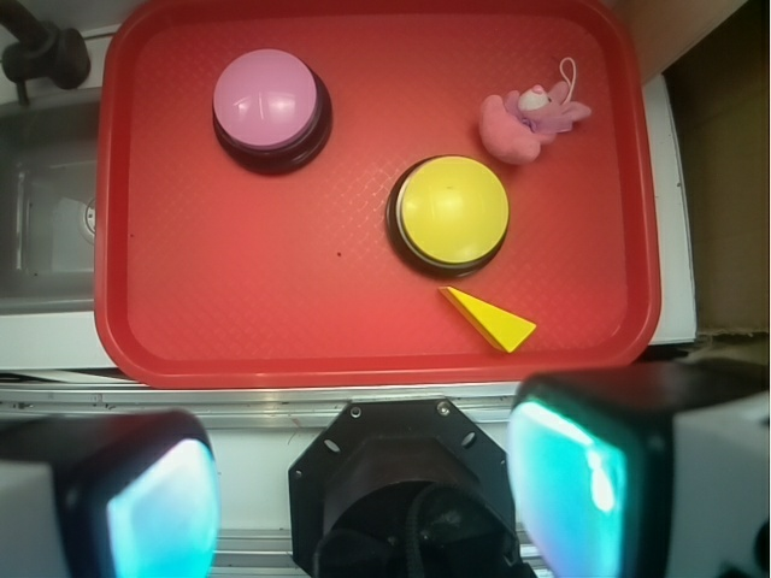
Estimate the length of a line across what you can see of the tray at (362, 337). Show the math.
Physical size ≈ 40.6 cm
Edges: (98, 194), (653, 194)
Size in pixels = 653 - 98 = 555 px
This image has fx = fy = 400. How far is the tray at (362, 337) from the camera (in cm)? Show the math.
Depth = focal length * physical size / size in pixels = 400 * 40.6 / 555 = 29.3 cm
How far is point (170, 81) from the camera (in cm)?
29.1
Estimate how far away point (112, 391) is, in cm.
28.1
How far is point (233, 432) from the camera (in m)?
0.280
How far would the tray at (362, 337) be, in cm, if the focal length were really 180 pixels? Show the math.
Depth = focal length * physical size / size in pixels = 180 * 40.6 / 555 = 13.2 cm
